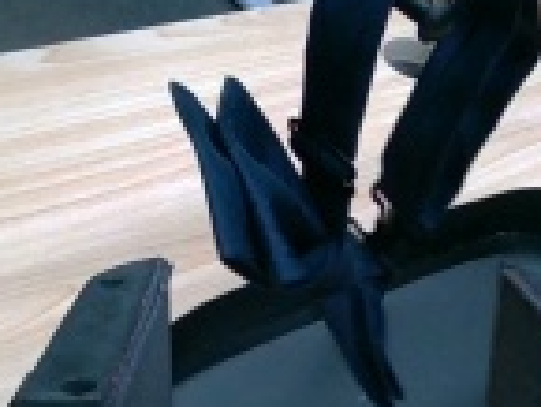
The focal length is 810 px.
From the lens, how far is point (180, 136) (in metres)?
0.42

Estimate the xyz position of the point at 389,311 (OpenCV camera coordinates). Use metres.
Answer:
(0.052, 0.048, 0.354)

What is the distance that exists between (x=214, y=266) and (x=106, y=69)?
0.515 ft

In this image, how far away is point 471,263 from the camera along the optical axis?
0.39 metres

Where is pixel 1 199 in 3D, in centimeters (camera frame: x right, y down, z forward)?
(-12.2, -0.1, 36.8)

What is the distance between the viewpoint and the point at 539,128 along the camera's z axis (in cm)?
49.0

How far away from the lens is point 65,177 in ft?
1.27

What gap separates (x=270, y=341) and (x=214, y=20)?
0.26 meters

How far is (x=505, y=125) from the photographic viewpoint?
0.49m

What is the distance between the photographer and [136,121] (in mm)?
429

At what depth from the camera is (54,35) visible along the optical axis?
1630 mm

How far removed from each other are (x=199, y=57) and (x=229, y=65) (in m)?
0.02

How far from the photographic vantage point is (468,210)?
377mm

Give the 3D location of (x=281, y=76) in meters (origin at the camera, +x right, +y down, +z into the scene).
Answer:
(0.006, -0.073, 0.483)

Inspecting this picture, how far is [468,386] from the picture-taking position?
13.00 inches
